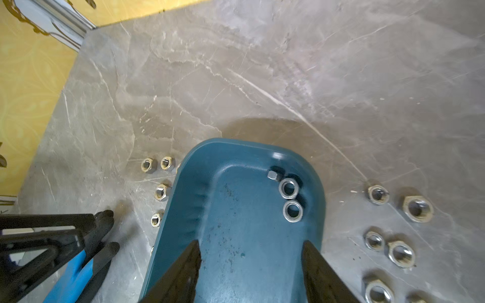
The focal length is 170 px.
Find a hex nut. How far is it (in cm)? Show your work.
Position in the image: (403, 257)
Edges: (387, 254), (415, 254)
Span in the image = 415 − 387 = 28 px
Actual span ≈ 2.6 cm
Depth = focal length × actual span / span in the image = 170 × 2.6 / 28 = 15.8 cm
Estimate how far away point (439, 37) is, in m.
0.210
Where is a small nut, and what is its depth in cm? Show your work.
Position in the image: (378, 193)
Edges: (368, 194), (389, 194)
Span in the image = 389 − 368 = 21 px
Actual span ≈ 2.1 cm
Depth = focal length × actual span / span in the image = 170 × 2.1 / 21 = 17.0 cm
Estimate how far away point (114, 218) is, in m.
0.296
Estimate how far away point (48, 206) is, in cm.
35.7
